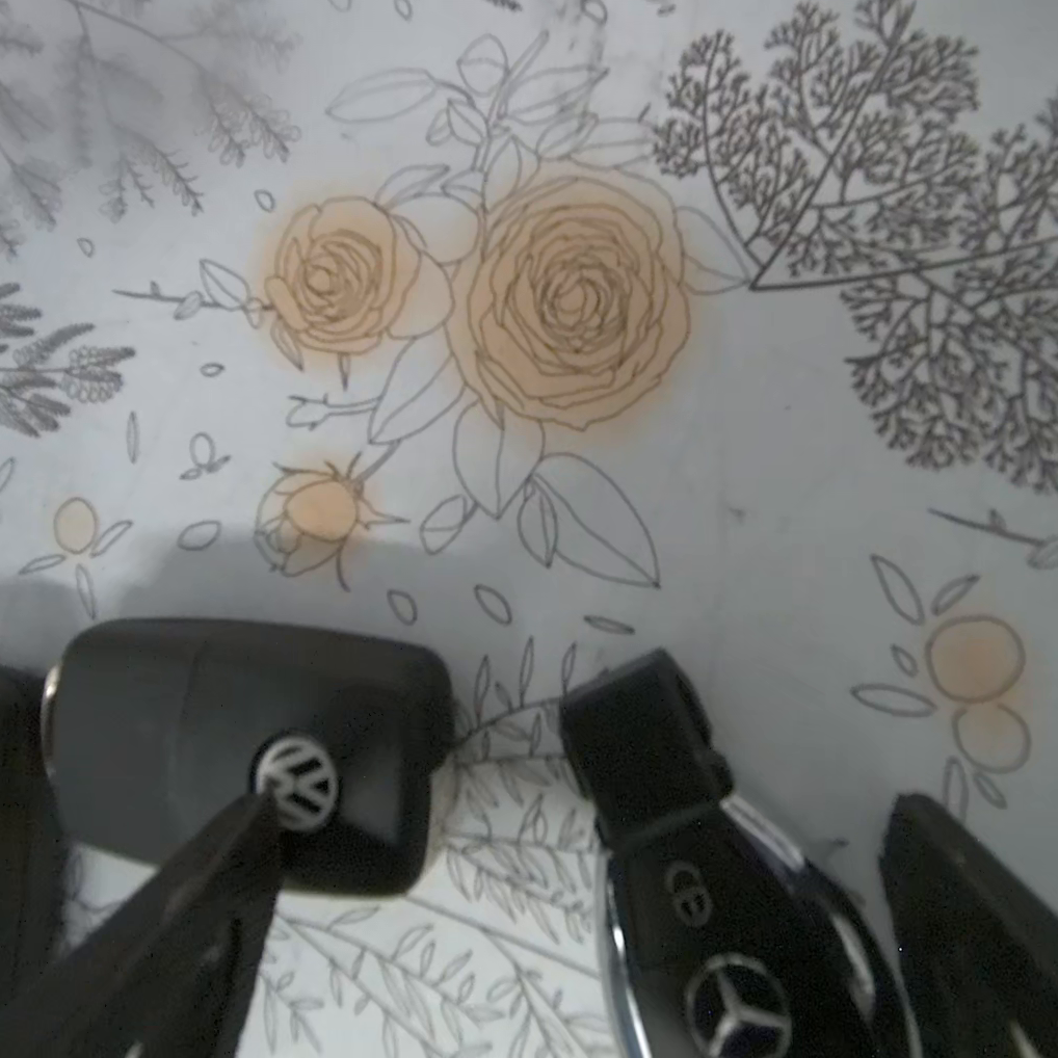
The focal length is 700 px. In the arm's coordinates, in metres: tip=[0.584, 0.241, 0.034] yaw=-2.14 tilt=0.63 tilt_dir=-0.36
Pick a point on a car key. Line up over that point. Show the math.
Car key: at (717, 903)
Going straight down, the gripper lands at: (588, 829)
Gap right in the picture: about 0.018 m
Gap up in the picture: about -0.005 m
Picture right, in the arm's axes = (cos(yaw), sin(yaw)) = (cos(-2.14), sin(-2.14)) = (-0.539, -0.842)
Picture up, in the arm's axes = (-sin(yaw), cos(yaw)) = (0.842, -0.539)
Move = gap right * picture right + gap up * picture up = 0.018 * (-0.539, -0.842) + (-0.005) * (0.842, -0.539) = (-0.014, -0.012) m
Goal = tip + move = (0.584, 0.241) + (-0.014, -0.012) = (0.570, 0.229) m
Length of the move = sqrt((-0.014)^2 + (-0.012)^2) = 0.018 m
Lined up already (within 0.02 m)? 0.018 < 0.02, so yes
